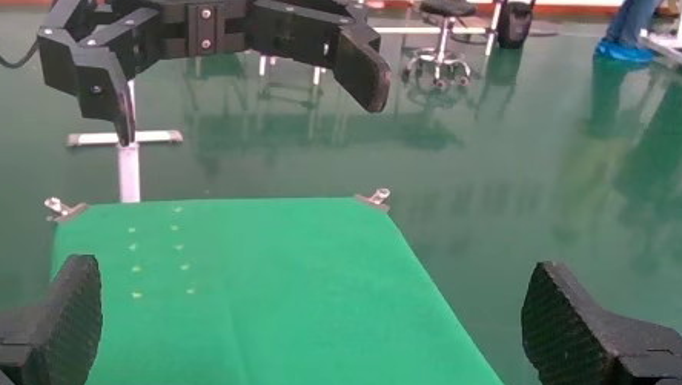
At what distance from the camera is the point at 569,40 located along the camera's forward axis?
15.352 ft

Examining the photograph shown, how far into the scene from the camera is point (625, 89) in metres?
3.930

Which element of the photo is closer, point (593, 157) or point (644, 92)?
point (593, 157)

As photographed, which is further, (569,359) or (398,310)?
(398,310)

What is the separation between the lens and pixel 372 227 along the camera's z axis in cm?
115.5

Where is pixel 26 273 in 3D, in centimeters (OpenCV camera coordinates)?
(-91.9, 23.7, 186.4)

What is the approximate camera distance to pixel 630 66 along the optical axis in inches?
168.79

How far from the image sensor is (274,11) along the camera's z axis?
0.324 meters

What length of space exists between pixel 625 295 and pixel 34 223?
6.392 feet

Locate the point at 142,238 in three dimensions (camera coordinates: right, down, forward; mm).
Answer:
(-327, 76, 1072)

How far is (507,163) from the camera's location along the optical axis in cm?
303.5

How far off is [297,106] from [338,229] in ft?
7.761

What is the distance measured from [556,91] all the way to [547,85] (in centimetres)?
10.3

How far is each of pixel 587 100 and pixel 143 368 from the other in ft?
11.103

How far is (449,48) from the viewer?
173.14 inches

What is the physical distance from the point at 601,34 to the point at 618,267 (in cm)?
295.0

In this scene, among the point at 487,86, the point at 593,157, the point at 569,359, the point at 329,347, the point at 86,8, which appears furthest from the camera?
the point at 487,86

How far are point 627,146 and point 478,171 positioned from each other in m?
0.819

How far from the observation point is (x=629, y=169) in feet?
10.071

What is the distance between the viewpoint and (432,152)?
3.092m

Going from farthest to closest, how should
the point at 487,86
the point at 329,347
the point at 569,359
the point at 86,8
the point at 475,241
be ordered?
the point at 487,86
the point at 475,241
the point at 329,347
the point at 86,8
the point at 569,359

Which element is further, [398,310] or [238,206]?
[238,206]

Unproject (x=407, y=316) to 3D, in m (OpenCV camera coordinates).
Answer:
(0.092, 0.177, 0.952)
